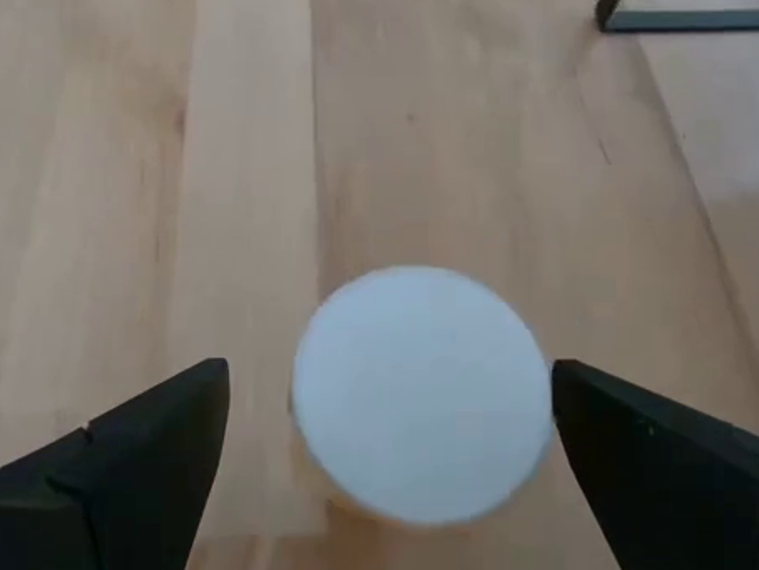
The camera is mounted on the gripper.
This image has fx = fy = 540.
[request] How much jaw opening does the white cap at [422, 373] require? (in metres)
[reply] about 0.042 m
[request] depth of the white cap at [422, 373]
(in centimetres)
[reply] about 9.1 cm
